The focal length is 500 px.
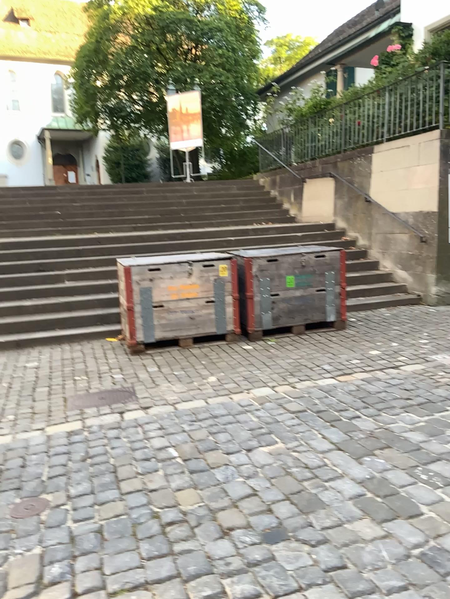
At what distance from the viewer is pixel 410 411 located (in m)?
3.31

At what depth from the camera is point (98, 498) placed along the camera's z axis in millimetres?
2463

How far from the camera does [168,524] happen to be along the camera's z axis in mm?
2205

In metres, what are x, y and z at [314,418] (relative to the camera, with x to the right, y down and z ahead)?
(0.59, 0.83, 3.28)

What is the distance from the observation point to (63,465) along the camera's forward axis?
111 inches

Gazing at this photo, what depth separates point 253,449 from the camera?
2.91m

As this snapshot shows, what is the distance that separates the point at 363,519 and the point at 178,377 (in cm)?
236

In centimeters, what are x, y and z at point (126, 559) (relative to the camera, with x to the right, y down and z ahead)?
(-39, 107, 201)

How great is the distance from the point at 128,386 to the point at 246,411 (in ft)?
3.70

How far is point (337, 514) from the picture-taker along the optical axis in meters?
2.21

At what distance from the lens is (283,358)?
4742mm

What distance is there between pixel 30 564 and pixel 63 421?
151 centimetres

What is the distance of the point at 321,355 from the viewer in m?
4.75

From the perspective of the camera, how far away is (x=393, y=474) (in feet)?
8.22

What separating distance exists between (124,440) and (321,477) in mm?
1249

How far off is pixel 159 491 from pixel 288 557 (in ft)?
2.59

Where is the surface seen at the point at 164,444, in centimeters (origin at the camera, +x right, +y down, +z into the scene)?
(-36, 92, 301)
